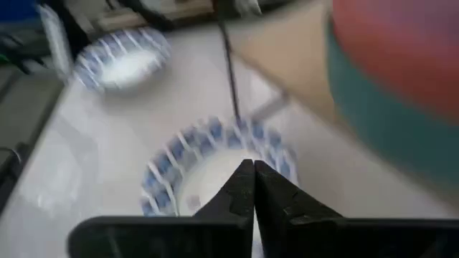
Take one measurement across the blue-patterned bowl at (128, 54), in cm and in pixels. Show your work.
Physical size ≈ 18.6 cm
Opposite edges: (83, 84), (161, 35)
Size in pixels = sqrt((161 - 83)^2 + (84 - 35)^2) = 92 px
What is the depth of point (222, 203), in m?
0.065
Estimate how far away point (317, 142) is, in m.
0.331
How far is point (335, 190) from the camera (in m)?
0.284
